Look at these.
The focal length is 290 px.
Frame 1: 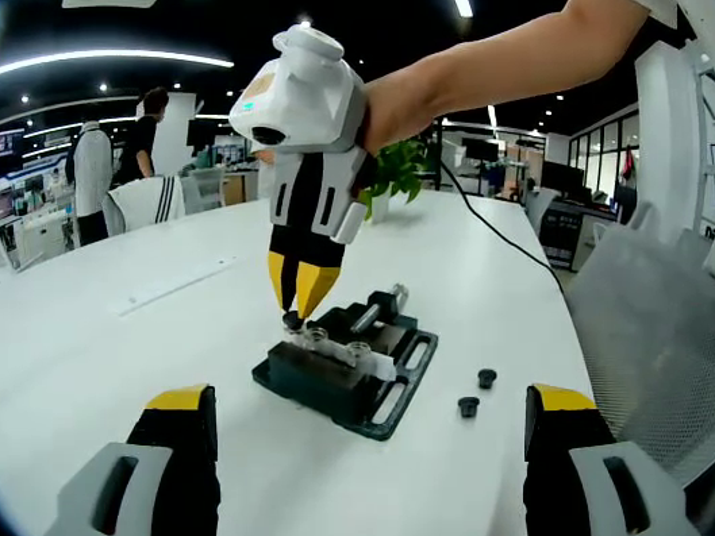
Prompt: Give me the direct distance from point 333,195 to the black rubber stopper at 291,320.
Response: 10.7 centimetres

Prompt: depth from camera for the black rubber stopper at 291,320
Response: 22.9 centimetres

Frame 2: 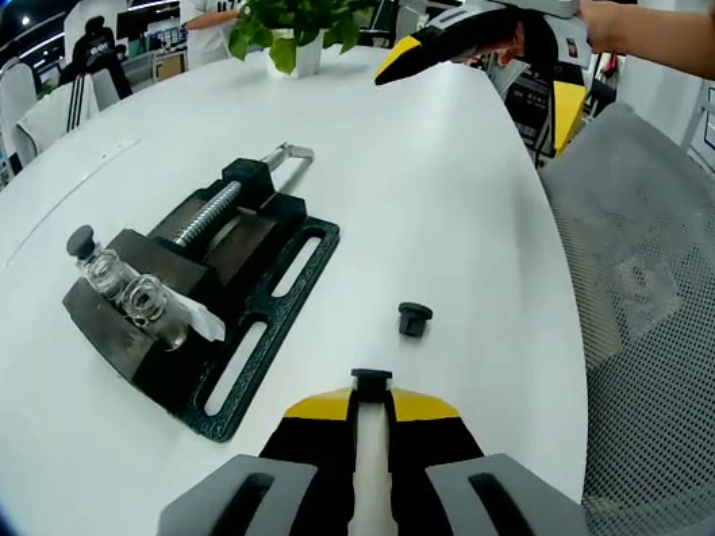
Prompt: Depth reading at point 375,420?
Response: 12.2 centimetres

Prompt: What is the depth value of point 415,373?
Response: 14.0 centimetres

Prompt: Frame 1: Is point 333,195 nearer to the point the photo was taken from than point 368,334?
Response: Yes

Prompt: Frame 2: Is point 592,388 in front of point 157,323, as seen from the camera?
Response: No

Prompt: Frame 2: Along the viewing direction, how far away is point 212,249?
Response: 15.3 centimetres

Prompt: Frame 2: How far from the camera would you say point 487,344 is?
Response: 15.5 centimetres

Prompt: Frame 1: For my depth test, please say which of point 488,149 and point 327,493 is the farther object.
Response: Point 488,149

